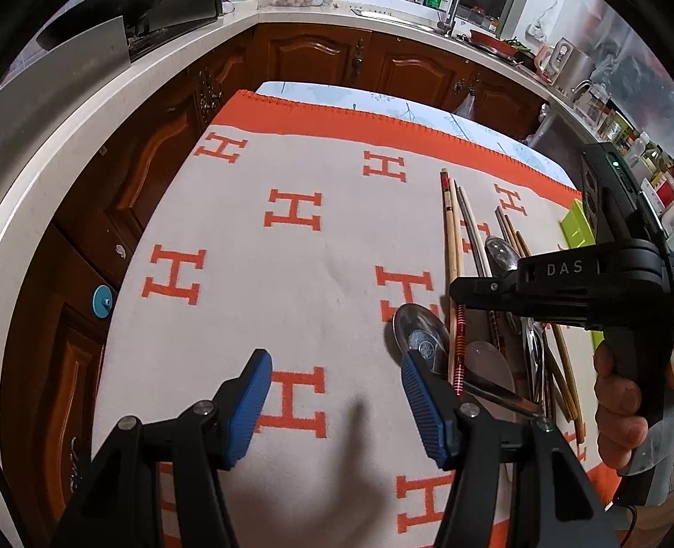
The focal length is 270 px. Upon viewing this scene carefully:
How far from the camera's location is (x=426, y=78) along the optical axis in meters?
0.73

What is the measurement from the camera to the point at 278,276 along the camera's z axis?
19.2cm

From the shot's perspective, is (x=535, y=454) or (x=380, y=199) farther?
(x=380, y=199)

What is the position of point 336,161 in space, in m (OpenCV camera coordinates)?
(0.000, -0.118, 0.269)

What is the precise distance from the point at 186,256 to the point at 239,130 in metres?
0.18

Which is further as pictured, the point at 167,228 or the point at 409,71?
the point at 409,71

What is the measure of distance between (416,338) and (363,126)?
0.904ft

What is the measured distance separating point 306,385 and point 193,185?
0.20m

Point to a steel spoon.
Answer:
[417, 331]

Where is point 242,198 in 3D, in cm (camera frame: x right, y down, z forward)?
(-8.3, -6.7, 22.5)

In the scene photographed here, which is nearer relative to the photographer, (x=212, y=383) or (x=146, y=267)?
(x=212, y=383)

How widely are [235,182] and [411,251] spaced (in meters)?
0.17

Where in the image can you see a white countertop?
(68, 131)

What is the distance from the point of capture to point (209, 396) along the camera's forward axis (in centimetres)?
14.3

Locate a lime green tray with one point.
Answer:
[580,226]

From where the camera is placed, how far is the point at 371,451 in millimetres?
141

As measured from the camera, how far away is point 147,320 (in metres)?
0.16

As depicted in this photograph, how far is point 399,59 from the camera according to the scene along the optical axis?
2.238 ft

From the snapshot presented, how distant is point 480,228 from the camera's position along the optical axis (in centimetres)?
25.5

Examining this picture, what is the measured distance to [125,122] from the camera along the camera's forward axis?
20.6cm

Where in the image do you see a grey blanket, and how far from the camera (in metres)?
[317, 260], 0.204 metres
